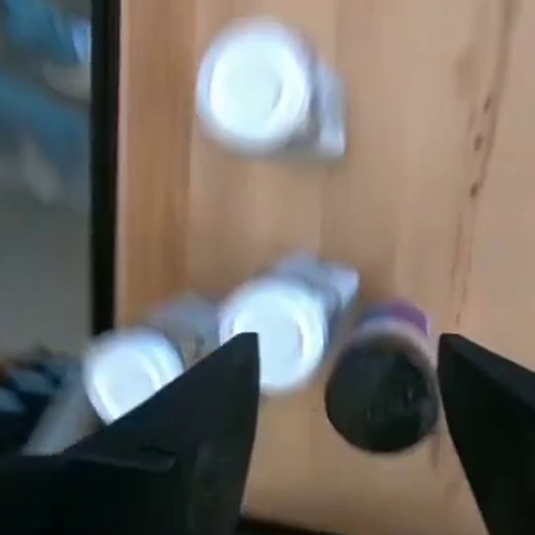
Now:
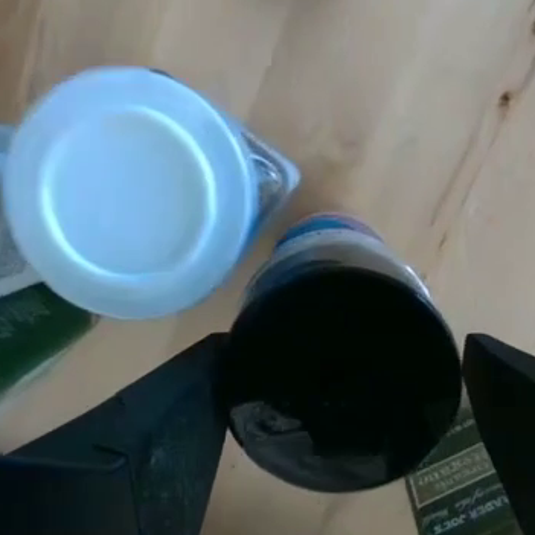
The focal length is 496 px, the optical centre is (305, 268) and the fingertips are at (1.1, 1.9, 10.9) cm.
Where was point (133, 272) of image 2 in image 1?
[278, 374]
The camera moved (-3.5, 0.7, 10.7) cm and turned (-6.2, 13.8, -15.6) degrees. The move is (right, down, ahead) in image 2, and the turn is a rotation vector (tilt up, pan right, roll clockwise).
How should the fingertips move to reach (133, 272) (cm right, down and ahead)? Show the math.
Same point in image 1: (278, 374)
Lens distortion: small, but the parallax is too slight for a reliable depth
Depth by eye ≈ 9.3 cm
Right of the camera = (x - centre x) × depth / focal length = (133 - 305) × 9.3 / 496 = -3.2 cm
Down from the camera = (y - centre y) × depth / focal length = (272 - 268) × 9.3 / 496 = 0.1 cm
From the fingertips = (right, down, depth) - fingertips = (-3.2, 0.1, 9.3) - (1.1, 1.9, 10.9) = (-4.3, -1.8, -1.6) cm
Is that point where the fingertips would close? no
